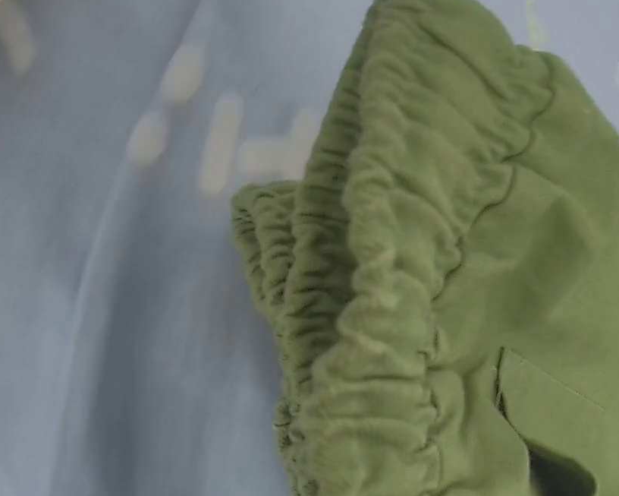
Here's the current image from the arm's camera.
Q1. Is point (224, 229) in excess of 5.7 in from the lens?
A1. no

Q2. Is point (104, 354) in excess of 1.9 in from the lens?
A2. yes

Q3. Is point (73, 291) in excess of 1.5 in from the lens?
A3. yes

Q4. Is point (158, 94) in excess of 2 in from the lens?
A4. yes

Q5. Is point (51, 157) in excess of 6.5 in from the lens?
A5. no

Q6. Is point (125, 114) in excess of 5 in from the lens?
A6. no

